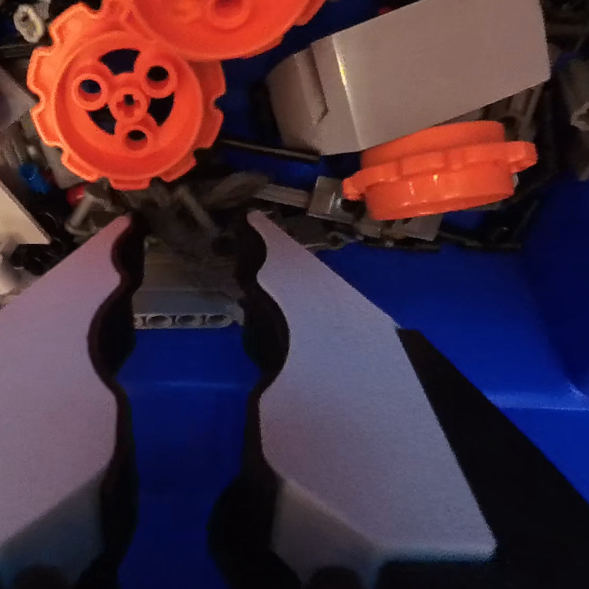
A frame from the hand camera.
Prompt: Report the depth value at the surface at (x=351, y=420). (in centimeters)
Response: 8.1 cm

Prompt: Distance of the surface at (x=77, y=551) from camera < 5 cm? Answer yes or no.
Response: no

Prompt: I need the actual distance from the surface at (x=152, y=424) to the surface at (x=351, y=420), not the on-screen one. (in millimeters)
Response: 77 mm

